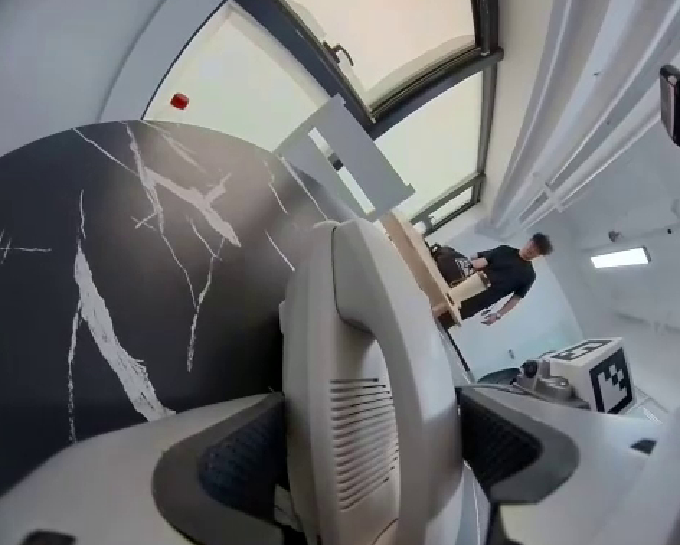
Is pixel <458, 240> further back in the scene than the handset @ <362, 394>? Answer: Yes
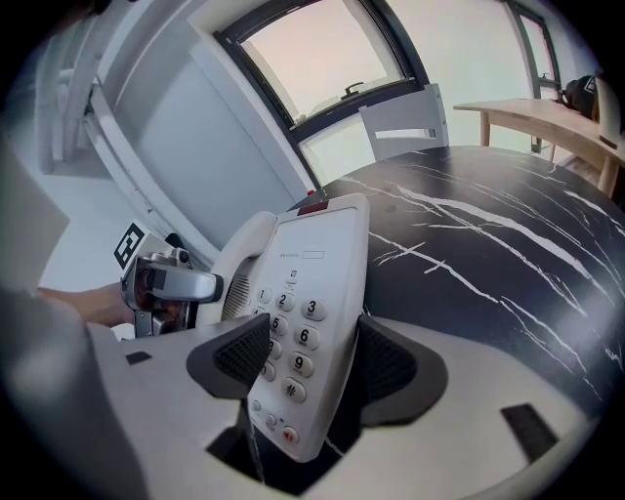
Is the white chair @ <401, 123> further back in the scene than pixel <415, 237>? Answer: Yes
